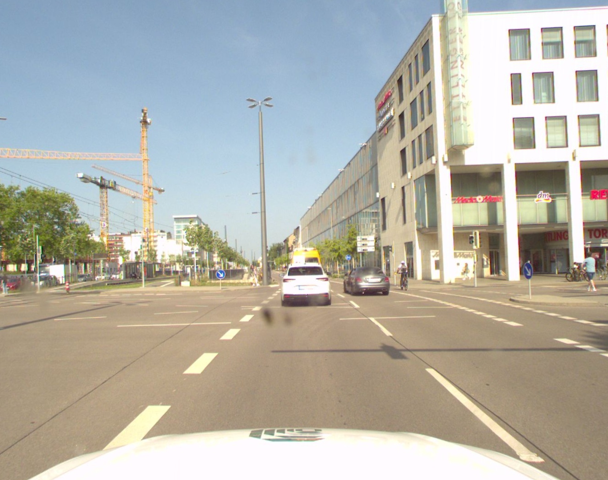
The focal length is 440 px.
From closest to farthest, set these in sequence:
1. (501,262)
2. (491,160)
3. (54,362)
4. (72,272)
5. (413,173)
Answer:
1. (54,362)
2. (491,160)
3. (413,173)
4. (501,262)
5. (72,272)

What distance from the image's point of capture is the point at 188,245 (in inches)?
1573

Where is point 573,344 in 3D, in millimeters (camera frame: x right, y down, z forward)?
(4772, 1863, 8122)

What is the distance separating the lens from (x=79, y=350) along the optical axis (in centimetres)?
780

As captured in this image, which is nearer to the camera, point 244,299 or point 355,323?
point 355,323

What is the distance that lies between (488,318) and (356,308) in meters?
4.18

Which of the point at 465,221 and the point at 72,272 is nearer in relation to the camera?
the point at 465,221

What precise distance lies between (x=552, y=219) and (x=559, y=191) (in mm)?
2526

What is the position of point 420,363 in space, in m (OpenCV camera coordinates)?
(1.73, 1.83, 6.67)

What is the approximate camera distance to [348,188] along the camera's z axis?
236 feet

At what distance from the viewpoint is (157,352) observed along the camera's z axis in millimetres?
7691

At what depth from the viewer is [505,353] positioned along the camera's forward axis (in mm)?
7377

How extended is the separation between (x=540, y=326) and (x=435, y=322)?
2.26m

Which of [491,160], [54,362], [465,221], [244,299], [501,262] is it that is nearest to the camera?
[54,362]

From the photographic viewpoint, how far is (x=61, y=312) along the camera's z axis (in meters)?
15.0

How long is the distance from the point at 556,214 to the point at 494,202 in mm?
5295

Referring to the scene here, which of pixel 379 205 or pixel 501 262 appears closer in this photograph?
pixel 501 262

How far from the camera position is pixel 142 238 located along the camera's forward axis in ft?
115

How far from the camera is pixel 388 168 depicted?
163 feet

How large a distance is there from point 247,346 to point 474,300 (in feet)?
37.2

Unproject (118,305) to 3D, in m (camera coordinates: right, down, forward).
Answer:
(-7.86, 2.72, 18.17)

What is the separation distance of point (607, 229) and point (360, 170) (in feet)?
100

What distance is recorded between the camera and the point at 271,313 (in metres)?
13.6
